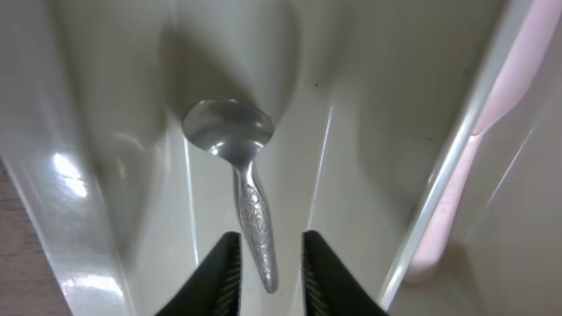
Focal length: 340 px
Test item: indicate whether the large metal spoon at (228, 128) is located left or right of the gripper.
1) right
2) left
2) left
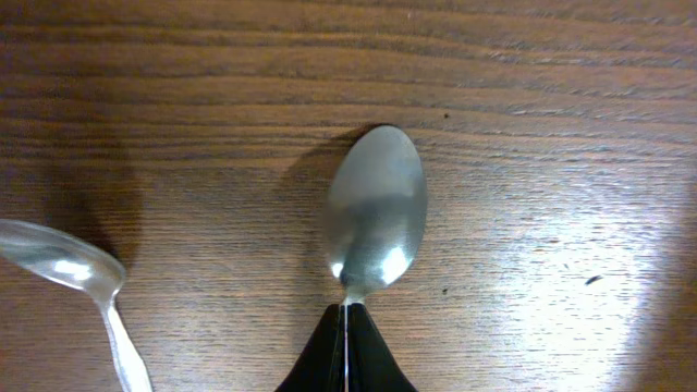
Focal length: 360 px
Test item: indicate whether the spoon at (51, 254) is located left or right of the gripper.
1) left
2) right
1) left
